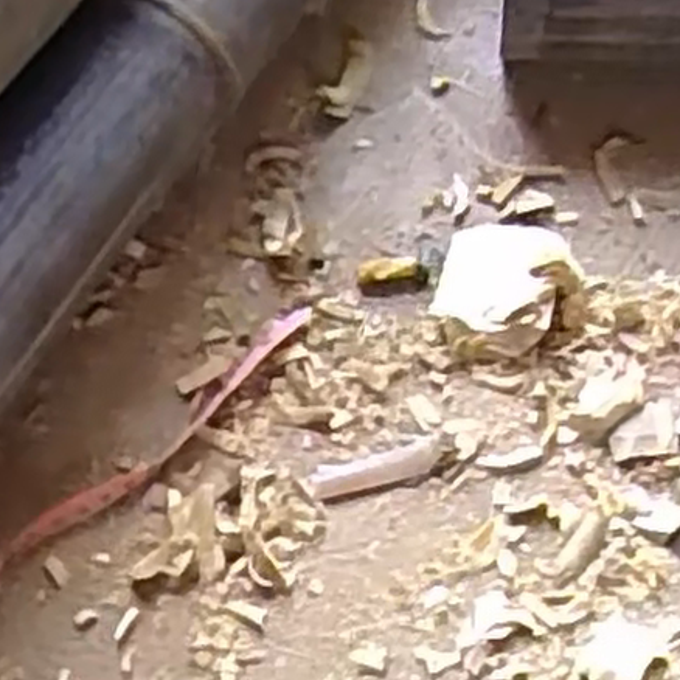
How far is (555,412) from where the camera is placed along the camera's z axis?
0.462 m

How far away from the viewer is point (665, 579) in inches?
17.05

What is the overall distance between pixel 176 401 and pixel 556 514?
6.07 inches

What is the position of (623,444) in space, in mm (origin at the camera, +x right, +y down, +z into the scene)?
(108, 40, 453)

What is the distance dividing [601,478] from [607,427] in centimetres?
2.0

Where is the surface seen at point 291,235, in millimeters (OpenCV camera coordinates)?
(-19, -42, 496)

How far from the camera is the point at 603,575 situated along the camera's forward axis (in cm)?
43.6

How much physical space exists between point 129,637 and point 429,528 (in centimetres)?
11.6

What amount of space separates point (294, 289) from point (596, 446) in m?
0.137

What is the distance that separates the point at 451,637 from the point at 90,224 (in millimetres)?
194

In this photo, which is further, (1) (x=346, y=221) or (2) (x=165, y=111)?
(1) (x=346, y=221)

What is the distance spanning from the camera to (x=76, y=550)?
46.1 cm

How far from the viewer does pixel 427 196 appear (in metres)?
0.510

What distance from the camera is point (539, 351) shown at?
471 mm

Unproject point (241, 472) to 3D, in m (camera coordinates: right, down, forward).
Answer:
(-0.037, 0.051, 0.466)

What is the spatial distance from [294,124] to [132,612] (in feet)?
0.703

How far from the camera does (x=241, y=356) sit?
48.3cm

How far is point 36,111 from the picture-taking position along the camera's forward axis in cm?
44.0

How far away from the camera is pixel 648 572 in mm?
434
